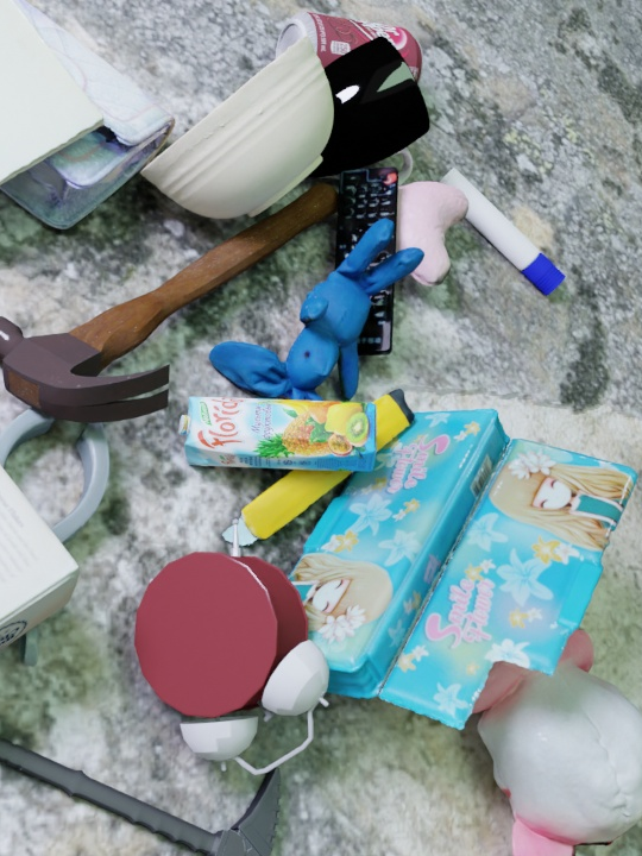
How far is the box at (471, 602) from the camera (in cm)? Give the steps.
Endpoints: (496, 413), (381, 700)
Physical size ≈ 19.3 cm
Apparent size = √((496 - 381)² + (700 - 413)²) = 309 px
Focal length ≈ 1090 px
Depth = focal length × physical size / apparent size = 1090 × 19.3 / 309 = 68.1 cm
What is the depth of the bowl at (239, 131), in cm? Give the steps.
Endpoints: (167, 197), (324, 68)
Physical size ≈ 14.4 cm
Apparent size = √((324 - 167)² + (197 - 68)²) = 203 px
Depth = focal length × physical size / apparent size = 1090 × 14.4 / 203 = 77.3 cm
